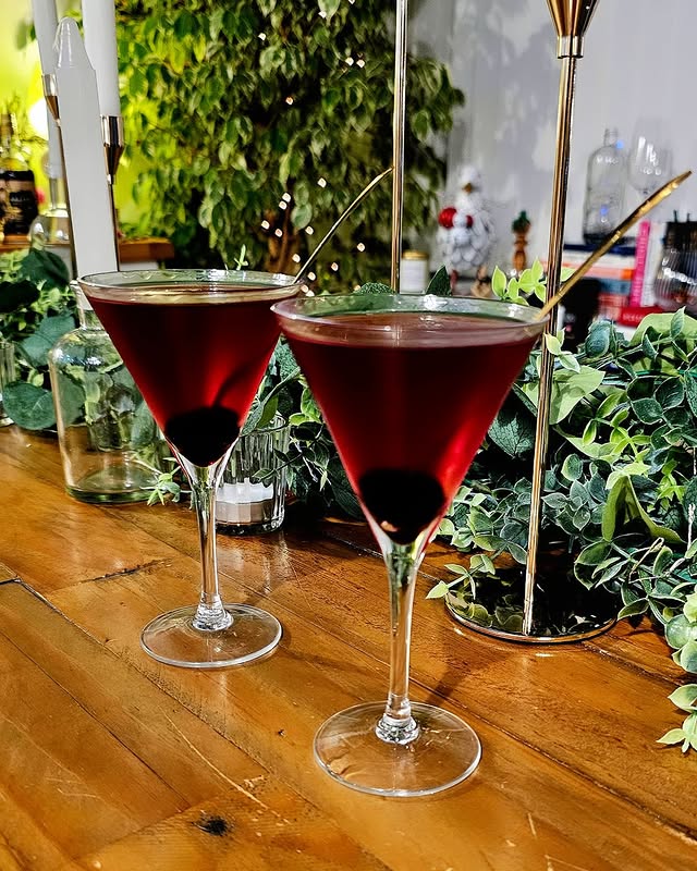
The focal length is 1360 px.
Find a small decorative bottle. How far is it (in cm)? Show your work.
Location: (101, 418)
Edge pixels: (73, 285), (123, 501)
Size in the image = sqrt((123 - 73)**2 + (501 - 285)**2) = 222 px
Real size ~ 12.3 cm
Distance = focal length * real size / size in the image = 1360 * 12.3 / 222 = 75.4 cm
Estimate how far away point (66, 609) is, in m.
0.613
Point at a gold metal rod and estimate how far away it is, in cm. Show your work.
Location: (545, 356)
Edge pixels: (527, 630), (571, 56)
Size in the image = sqrt((571 - 527)**2 + (630 - 56)**2) = 576 px
Real size ~ 23.8 cm
Distance = focal length * real size / size in the image = 1360 * 23.8 / 576 = 56.2 cm
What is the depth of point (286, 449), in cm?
69.3
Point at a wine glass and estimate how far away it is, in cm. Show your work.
Location: (404, 486)
Edge pixels: (395, 795), (408, 298)
Size in the image = sqrt((408 - 395)**2 + (795 - 298)**2) = 497 px
Real size ~ 18.5 cm
Distance = focal length * real size / size in the image = 1360 * 18.5 / 497 = 50.6 cm
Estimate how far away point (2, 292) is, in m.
0.880
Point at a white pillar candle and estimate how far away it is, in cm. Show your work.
Location: (84, 156)
Edge pixels: (66, 19), (97, 271)
Size in the image = sqrt((97 - 66)**2 + (271 - 19)**2) = 254 px
Real size ~ 13.2 cm
Distance = focal length * real size / size in the image = 1360 * 13.2 / 254 = 70.7 cm
